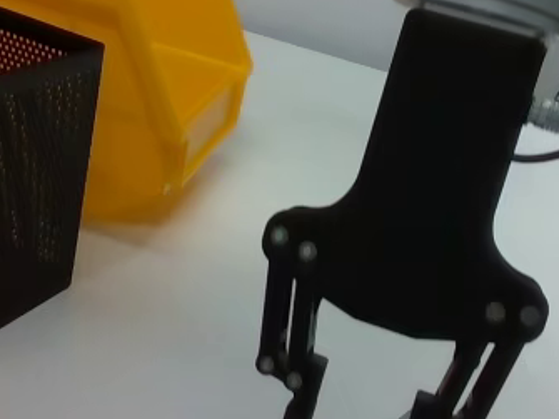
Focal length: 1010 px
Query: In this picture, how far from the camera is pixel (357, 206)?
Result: 274 millimeters
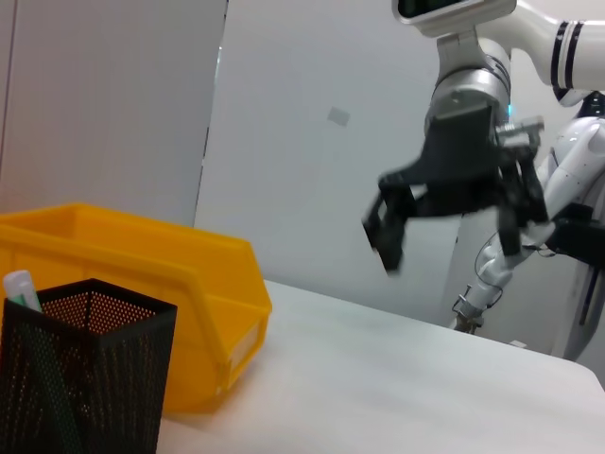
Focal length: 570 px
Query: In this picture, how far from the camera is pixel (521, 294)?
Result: 2519 millimeters
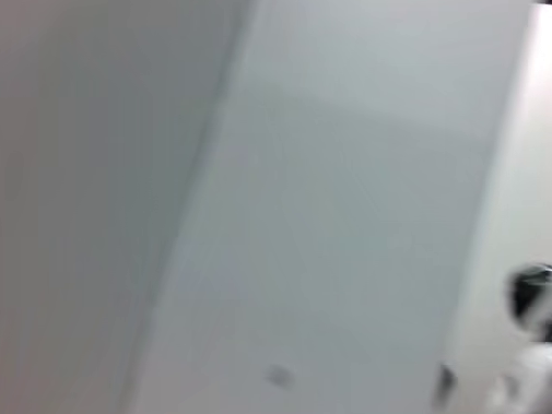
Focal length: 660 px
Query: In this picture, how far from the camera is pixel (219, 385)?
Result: 905 millimeters
